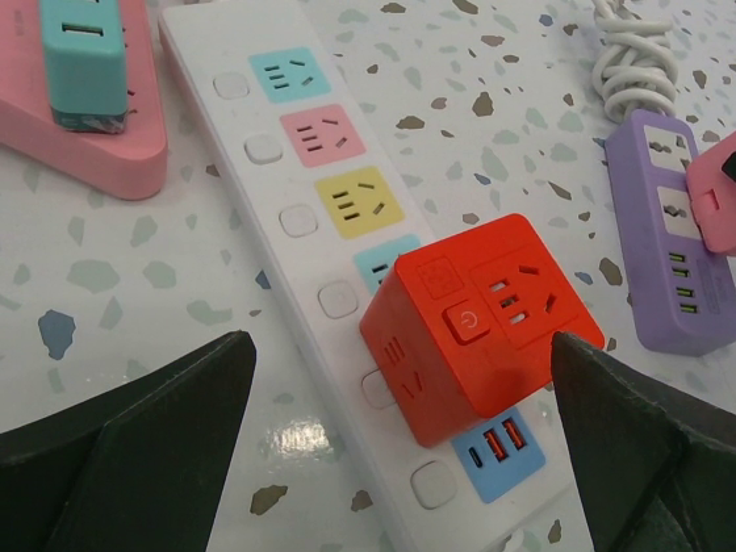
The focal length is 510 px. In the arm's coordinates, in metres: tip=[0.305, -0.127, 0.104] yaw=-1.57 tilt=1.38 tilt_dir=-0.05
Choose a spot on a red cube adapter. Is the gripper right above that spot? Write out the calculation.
Red cube adapter: pixel (465, 313)
Going straight down, the gripper lands at: (363, 400)
Offset right in the picture ≈ 0.022 m
Offset up in the picture ≈ 0.014 m
Picture right, in the arm's axes = (cos(yaw), sin(yaw)) = (cos(-1.57), sin(-1.57)) = (0.001, -1.000)
Picture up, in the arm's axes = (-sin(yaw), cos(yaw)) = (1.000, 0.001)
Move = offset right · picture right + offset up · picture up = 0.022 · (0.001, -1.000) + 0.014 · (1.000, 0.001) = (0.014, -0.022) m
Target = tip + move = (0.305, -0.127) + (0.014, -0.022) = (0.319, -0.149) m
Length of the move = √(0.014² + (-0.022)²) = 0.026 m
Lined up (within 0.02 m)? 0.026 ≥ 0.02, so no
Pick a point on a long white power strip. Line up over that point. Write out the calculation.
Long white power strip: pixel (317, 188)
Going straight down, the gripper lands at: (363, 400)
Offset right in the picture ≈ -0.028 m
Offset up in the picture ≈ 0.097 m
Picture right, in the arm's axes = (cos(yaw), sin(yaw)) = (cos(-1.57), sin(-1.57)) = (0.001, -1.000)
Picture up, in the arm's axes = (-sin(yaw), cos(yaw)) = (1.000, 0.001)
Move = offset right · picture right + offset up · picture up = -0.028 · (0.001, -1.000) + 0.097 · (1.000, 0.001) = (0.097, 0.028) m
Target = tip + move = (0.305, -0.127) + (0.097, 0.028) = (0.402, -0.099) m
Length of the move = √(0.097² + 0.028²) = 0.101 m
Lined up before moving (within 0.02 m)? 0.101 ≥ 0.02, so no
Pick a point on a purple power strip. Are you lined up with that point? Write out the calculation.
Purple power strip: pixel (688, 313)
Going straight down, the gripper lands at: (363, 400)
Offset right in the picture ≈ 0.173 m
Offset up in the picture ≈ 0.059 m
Picture right, in the arm's axes = (cos(yaw), sin(yaw)) = (cos(-1.57), sin(-1.57)) = (0.001, -1.000)
Picture up, in the arm's axes = (-sin(yaw), cos(yaw)) = (1.000, 0.001)
Move = offset right · picture right + offset up · picture up = 0.173 · (0.001, -1.000) + 0.059 · (1.000, 0.001) = (0.059, -0.173) m
Target = tip + move = (0.305, -0.127) + (0.059, -0.173) = (0.364, -0.300) m
Length of the move = √(0.059² + (-0.173)²) = 0.183 m
Lined up (within 0.02 m)? 0.183 ≥ 0.02, so no
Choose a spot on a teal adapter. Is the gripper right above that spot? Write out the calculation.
Teal adapter: pixel (83, 41)
Going straight down, the gripper lands at: (363, 400)
Offset right in the picture ≈ -0.118 m
Offset up in the picture ≈ 0.108 m
Picture right, in the arm's axes = (cos(yaw), sin(yaw)) = (cos(-1.57), sin(-1.57)) = (0.001, -1.000)
Picture up, in the arm's axes = (-sin(yaw), cos(yaw)) = (1.000, 0.001)
Move = offset right · picture right + offset up · picture up = -0.118 · (0.001, -1.000) + 0.108 · (1.000, 0.001) = (0.108, 0.118) m
Target = tip + move = (0.305, -0.127) + (0.108, 0.118) = (0.413, -0.009) m
Length of the move = √(0.108² + 0.118²) = 0.160 m
Lined up (within 0.02 m)? 0.160 ≥ 0.02, so no
